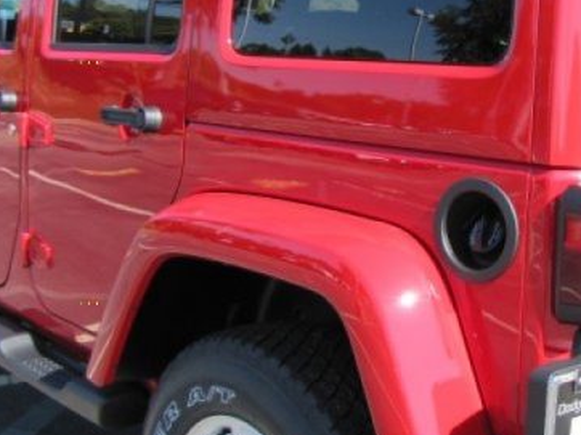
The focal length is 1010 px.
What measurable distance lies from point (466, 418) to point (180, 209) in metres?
0.89

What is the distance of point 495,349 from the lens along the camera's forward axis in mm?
1871

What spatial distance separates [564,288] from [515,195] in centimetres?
19

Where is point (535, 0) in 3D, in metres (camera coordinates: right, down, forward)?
(0.45, -0.40, 1.81)

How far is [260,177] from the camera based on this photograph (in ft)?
7.69

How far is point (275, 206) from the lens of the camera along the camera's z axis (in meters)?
2.26

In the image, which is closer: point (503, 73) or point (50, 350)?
point (503, 73)

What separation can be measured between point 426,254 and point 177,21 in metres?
1.10

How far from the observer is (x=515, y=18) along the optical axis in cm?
185

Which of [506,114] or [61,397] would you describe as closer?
[506,114]

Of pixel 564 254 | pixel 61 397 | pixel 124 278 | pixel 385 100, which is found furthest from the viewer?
pixel 61 397

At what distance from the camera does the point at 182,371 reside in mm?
2382

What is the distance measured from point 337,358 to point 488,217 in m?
0.47

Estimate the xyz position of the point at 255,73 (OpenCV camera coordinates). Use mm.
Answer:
(-79, -341, 2400)

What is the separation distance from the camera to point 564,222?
1.75 m

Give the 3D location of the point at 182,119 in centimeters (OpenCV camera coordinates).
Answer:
(-27, -25, 263)

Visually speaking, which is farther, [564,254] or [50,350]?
[50,350]

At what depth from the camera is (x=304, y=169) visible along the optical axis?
224 centimetres

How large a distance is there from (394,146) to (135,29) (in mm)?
1131

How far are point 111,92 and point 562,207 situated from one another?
5.03 ft

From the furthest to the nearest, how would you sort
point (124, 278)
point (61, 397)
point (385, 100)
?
point (61, 397)
point (124, 278)
point (385, 100)

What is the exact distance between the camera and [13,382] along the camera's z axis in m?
4.79

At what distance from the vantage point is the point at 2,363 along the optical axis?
332cm
